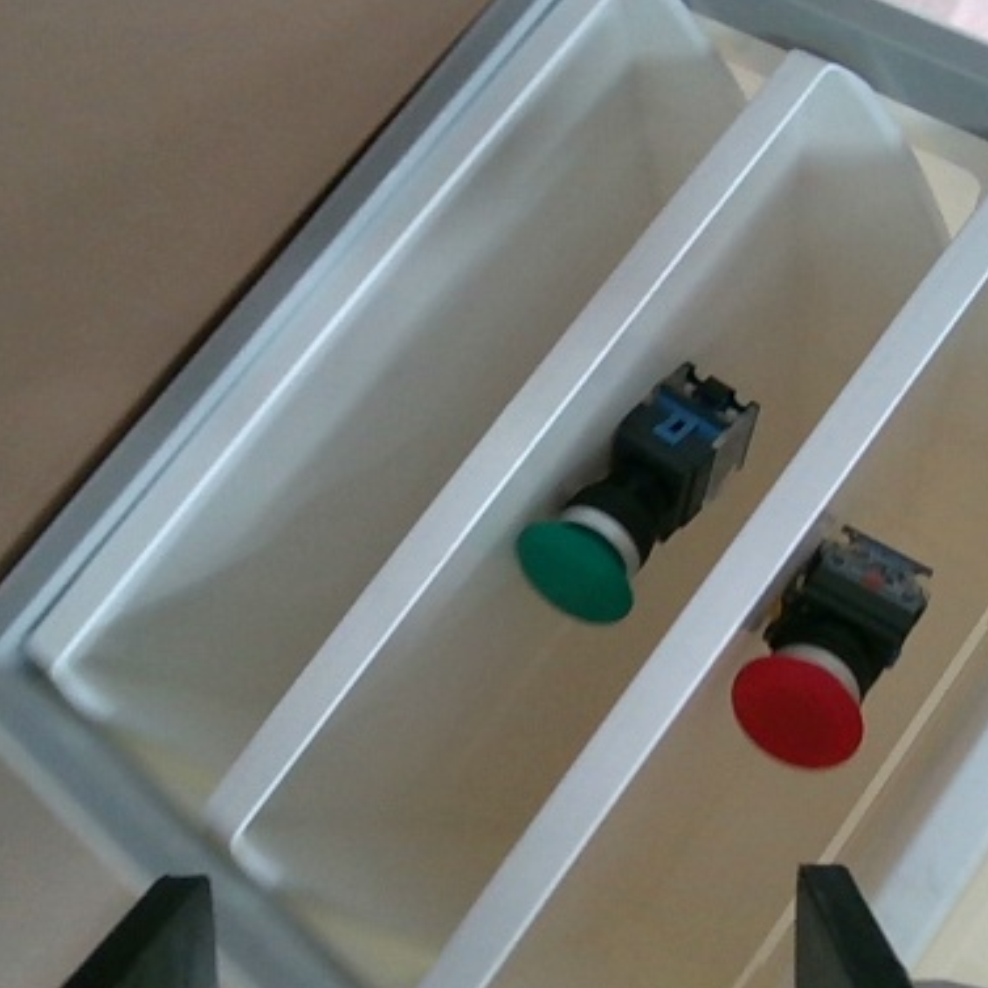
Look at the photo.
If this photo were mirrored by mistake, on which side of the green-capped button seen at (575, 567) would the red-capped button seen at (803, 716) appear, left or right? left
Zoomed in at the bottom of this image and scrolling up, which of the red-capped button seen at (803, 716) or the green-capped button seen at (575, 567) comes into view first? the red-capped button
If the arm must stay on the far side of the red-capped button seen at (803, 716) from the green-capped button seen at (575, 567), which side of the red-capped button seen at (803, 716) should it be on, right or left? right
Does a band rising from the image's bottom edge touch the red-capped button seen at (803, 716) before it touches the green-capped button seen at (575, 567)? yes
